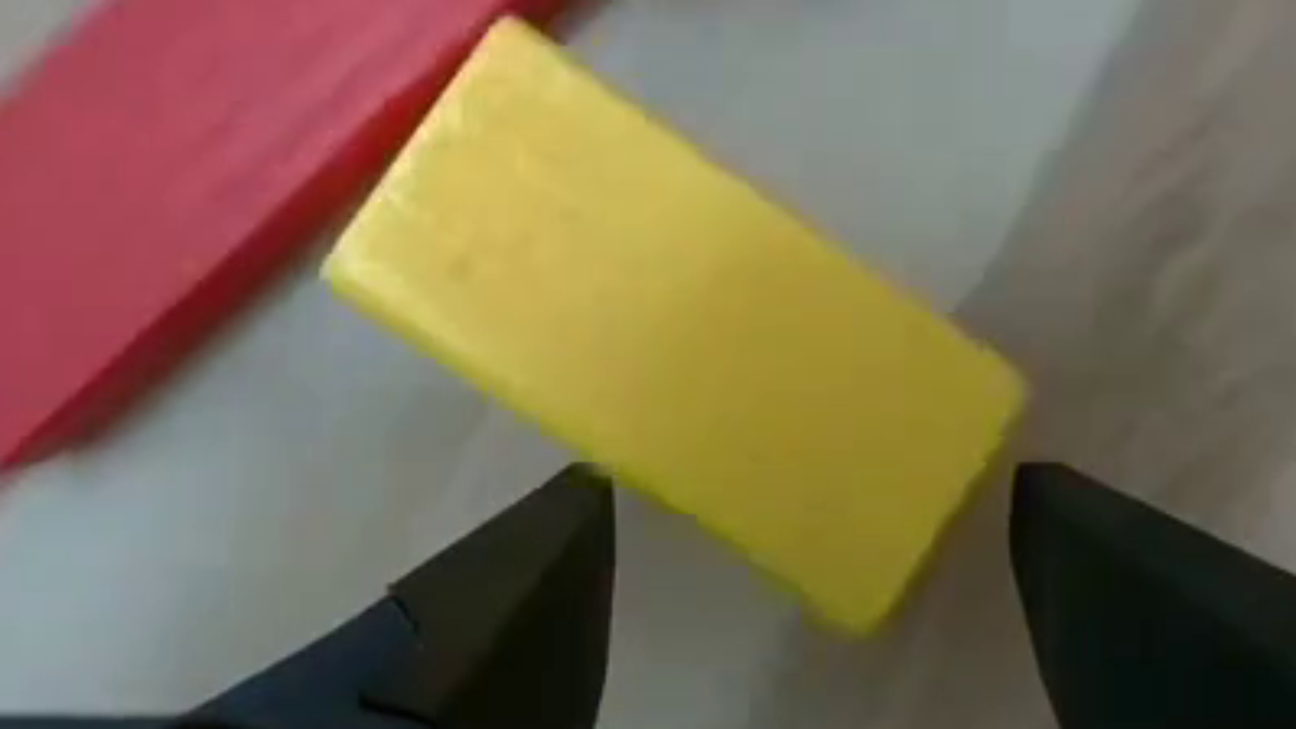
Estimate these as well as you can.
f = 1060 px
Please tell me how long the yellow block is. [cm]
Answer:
approx. 5.9 centimeters
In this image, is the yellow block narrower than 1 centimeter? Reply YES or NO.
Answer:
NO
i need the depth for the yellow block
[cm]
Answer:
approx. 9.5 centimeters
